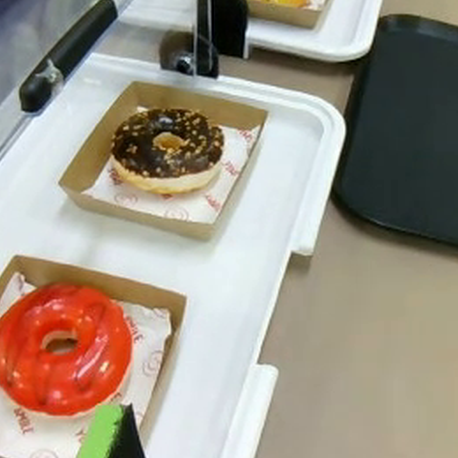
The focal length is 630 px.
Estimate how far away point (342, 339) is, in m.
0.44
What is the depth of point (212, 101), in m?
0.56
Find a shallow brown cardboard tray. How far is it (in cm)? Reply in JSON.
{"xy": [141, 94], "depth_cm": 56.0}
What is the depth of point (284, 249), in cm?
47.9
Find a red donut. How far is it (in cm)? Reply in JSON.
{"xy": [66, 383], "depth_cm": 36.0}
